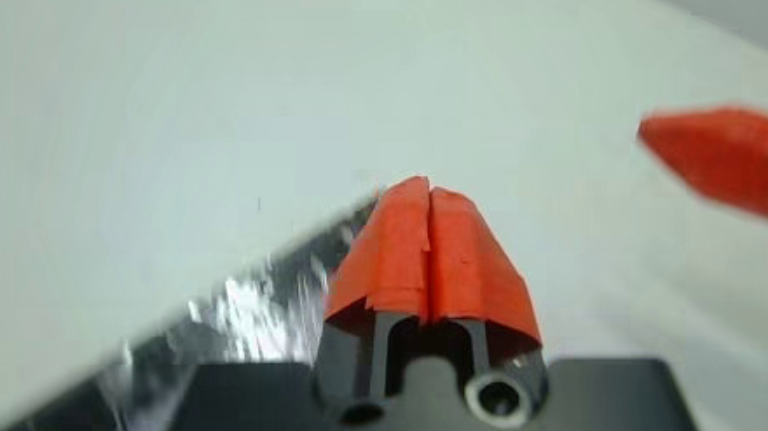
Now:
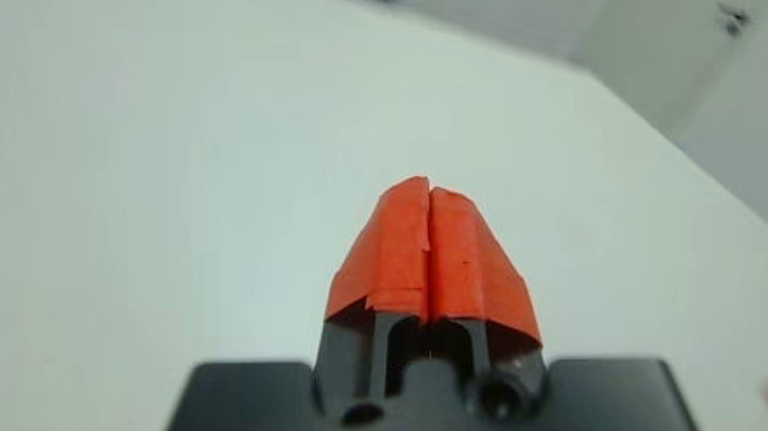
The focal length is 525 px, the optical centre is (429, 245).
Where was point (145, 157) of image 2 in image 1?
out of view
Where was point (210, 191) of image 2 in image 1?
out of view
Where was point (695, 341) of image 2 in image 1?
[578, 139]
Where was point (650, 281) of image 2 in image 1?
[510, 88]
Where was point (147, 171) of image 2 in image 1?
out of view
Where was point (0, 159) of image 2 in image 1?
out of view
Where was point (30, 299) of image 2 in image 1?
out of view
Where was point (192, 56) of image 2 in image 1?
out of view
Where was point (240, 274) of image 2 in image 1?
out of view
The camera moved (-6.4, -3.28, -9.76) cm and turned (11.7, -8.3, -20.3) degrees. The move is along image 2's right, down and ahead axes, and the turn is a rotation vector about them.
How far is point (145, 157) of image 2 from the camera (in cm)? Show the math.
Match in image 1: out of view, so can't triangulate
Estimated depth ≈ 27.0 cm
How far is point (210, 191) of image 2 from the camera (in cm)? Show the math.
Match in image 1: out of view, so can't triangulate
Estimated depth ≈ 27.6 cm
